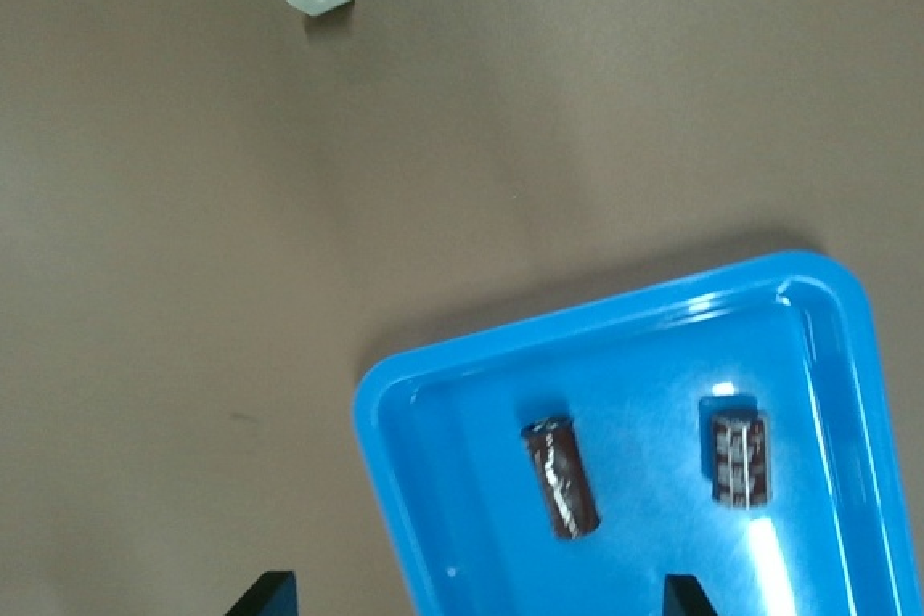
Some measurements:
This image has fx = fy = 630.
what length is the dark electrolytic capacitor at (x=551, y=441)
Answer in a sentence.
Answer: It comes to about 0.066 m.
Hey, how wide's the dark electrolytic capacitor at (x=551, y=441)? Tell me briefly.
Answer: 0.025 m or so.
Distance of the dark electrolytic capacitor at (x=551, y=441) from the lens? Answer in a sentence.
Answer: The dark electrolytic capacitor at (x=551, y=441) sits about 0.325 m away.
